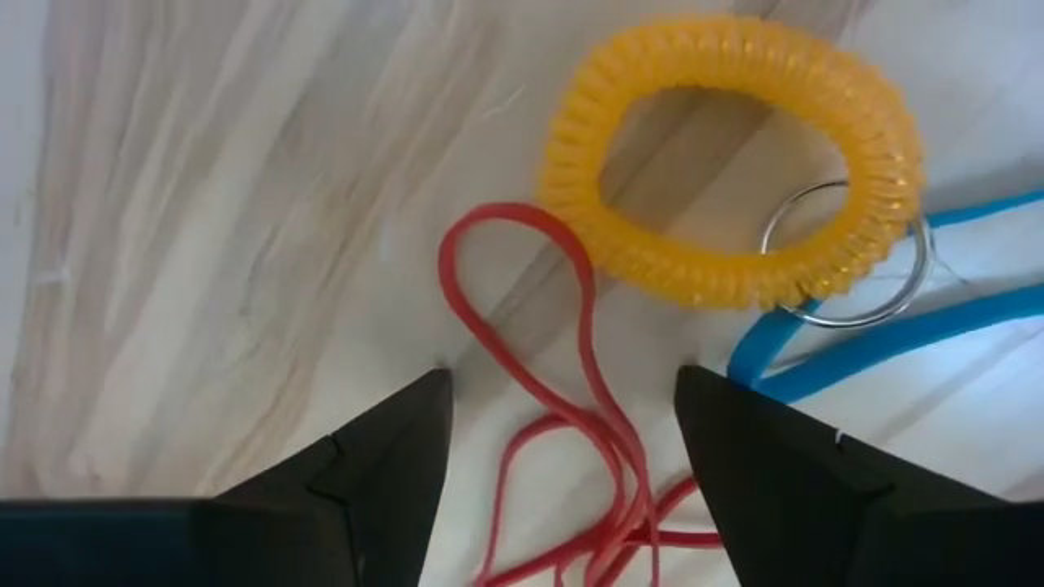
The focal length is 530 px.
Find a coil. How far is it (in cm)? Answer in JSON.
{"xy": [729, 54], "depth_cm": 6.9}
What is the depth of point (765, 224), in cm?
8.5
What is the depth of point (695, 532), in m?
0.12
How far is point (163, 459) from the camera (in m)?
0.12
